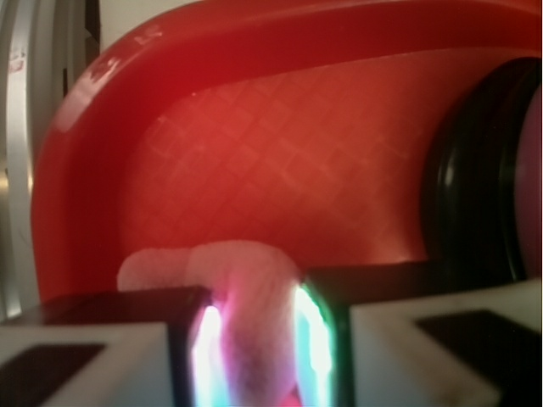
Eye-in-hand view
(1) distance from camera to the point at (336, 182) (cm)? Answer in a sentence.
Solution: In camera coordinates, the point at (336, 182) has a depth of 7.9 centimeters.
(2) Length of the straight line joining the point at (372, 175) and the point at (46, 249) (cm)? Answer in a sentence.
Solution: The distance of the point at (372, 175) from the point at (46, 249) is about 9.2 centimeters.
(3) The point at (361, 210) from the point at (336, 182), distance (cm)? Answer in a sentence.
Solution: As the crow flies, the point at (361, 210) to the point at (336, 182) is 1.1 centimeters.
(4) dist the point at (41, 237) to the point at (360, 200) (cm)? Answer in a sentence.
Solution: The distance of the point at (41, 237) from the point at (360, 200) is about 8.8 centimeters.
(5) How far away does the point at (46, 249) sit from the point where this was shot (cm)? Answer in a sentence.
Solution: The depth at the point at (46, 249) is 7.2 centimeters.
